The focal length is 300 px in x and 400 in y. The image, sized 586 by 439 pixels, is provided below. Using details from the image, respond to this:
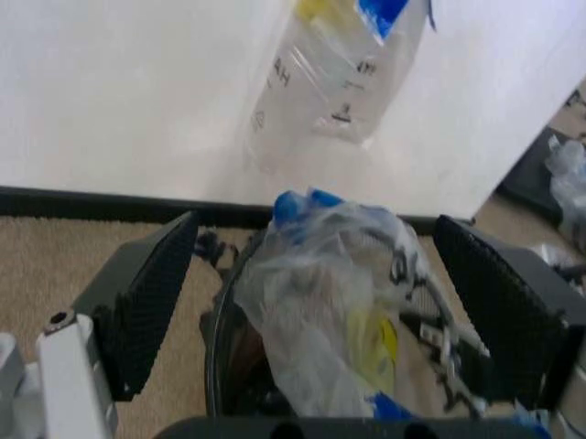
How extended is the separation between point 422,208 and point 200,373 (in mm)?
560

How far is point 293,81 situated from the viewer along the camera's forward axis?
394 millimetres

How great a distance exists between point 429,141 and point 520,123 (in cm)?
19.7

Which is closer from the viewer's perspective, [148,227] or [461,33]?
[461,33]

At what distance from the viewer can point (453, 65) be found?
49.3 centimetres

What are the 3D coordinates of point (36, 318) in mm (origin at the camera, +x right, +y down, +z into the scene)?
(-385, 108, 441)

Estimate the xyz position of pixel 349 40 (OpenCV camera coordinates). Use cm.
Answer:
(6.8, -16.4, 35.6)

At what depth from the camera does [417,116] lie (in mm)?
545

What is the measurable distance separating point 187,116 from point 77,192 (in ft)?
0.76

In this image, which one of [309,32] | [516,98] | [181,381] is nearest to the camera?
[309,32]

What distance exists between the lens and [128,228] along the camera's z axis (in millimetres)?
558

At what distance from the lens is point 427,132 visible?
1.879 feet

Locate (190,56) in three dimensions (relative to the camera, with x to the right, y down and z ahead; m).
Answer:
(-0.140, -0.172, 0.408)

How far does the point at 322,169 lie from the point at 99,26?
0.39 m

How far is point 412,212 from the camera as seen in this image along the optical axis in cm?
71.8

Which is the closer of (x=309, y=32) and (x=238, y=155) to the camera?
(x=309, y=32)

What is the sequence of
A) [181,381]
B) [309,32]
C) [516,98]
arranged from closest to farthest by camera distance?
[309,32] < [181,381] < [516,98]

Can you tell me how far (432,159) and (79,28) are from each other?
24.38 inches

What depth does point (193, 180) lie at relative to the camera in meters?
0.54

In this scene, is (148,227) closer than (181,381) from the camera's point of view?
No

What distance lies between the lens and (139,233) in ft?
1.83

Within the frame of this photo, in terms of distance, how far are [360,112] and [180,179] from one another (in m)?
0.33

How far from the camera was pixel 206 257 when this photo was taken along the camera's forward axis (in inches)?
22.64
